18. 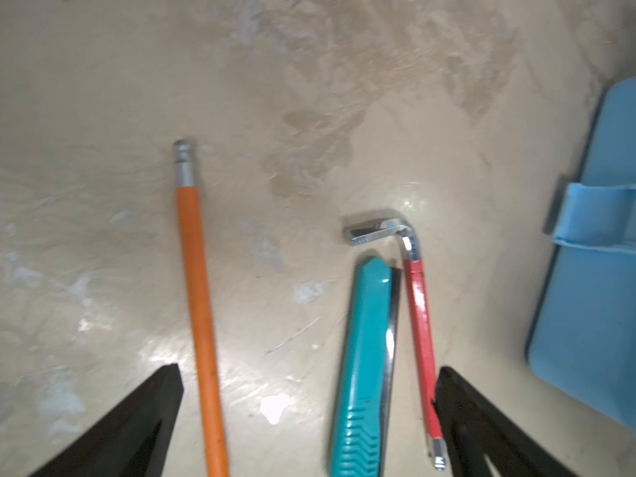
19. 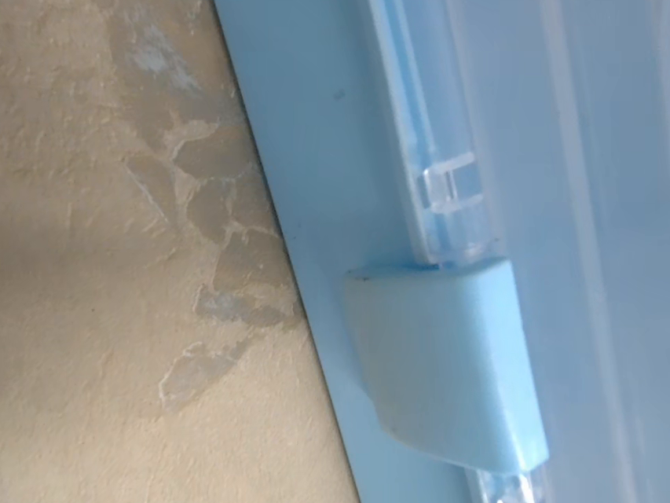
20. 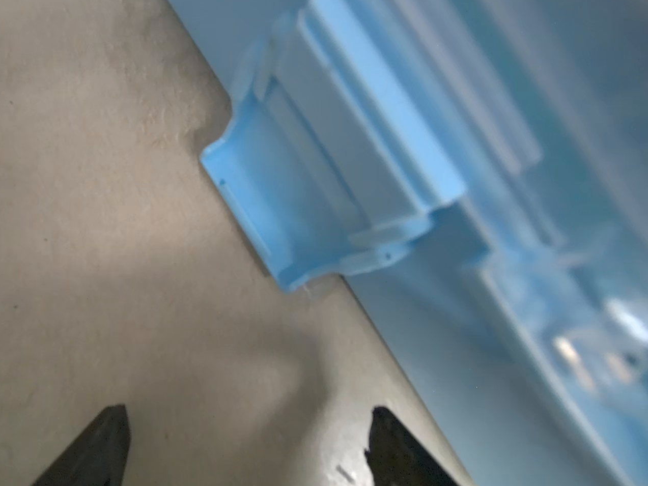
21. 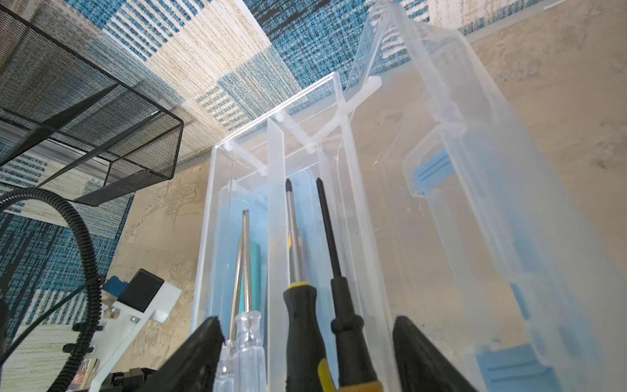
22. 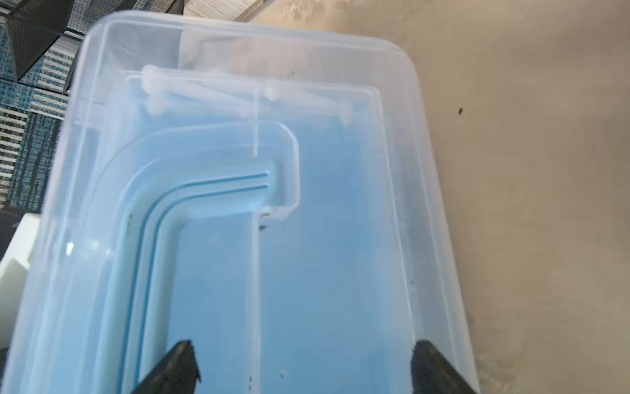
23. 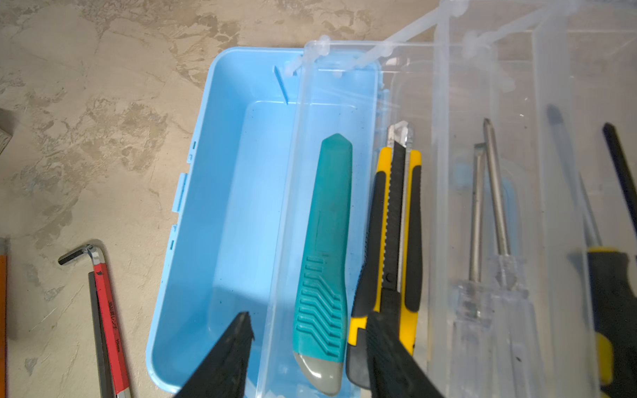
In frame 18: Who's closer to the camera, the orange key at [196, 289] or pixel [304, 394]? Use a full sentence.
Between pixel [304, 394] and the orange key at [196, 289], the nearer to the camera turns out to be the orange key at [196, 289].
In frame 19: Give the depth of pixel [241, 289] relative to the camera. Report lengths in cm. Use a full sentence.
From the lens, pixel [241, 289] is about 17.0 centimeters away.
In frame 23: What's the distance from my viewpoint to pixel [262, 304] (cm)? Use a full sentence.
The photo places pixel [262, 304] at a depth of 23.8 centimeters.
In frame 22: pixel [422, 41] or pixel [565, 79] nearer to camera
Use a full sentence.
From the camera's viewpoint, the closer of pixel [422, 41] and pixel [565, 79] is pixel [565, 79].
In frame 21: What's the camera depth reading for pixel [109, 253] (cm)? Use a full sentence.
Measured from the camera, pixel [109, 253] is 66.1 centimeters away.
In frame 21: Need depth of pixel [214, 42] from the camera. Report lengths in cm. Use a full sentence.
The distance from the camera to pixel [214, 42] comes out to 36.4 centimeters.
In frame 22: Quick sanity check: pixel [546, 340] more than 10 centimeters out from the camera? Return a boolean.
true
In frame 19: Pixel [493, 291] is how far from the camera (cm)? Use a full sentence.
Seen from the camera, pixel [493, 291] lies at a depth of 11.3 centimeters.
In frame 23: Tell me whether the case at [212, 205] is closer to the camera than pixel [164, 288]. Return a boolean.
false
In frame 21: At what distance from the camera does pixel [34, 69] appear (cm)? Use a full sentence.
Pixel [34, 69] appears at a camera distance of 40.6 centimeters.
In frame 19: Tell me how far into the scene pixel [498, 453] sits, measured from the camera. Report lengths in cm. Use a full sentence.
The camera sees pixel [498, 453] at a depth of 11.9 centimeters.
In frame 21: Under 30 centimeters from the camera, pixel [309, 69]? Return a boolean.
false
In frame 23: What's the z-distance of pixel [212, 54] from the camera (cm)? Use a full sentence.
From where the picture was taken, pixel [212, 54] is about 30.7 centimeters away.
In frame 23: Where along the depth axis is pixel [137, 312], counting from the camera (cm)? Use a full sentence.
From the look of it, pixel [137, 312] is 25.3 centimeters from the camera.
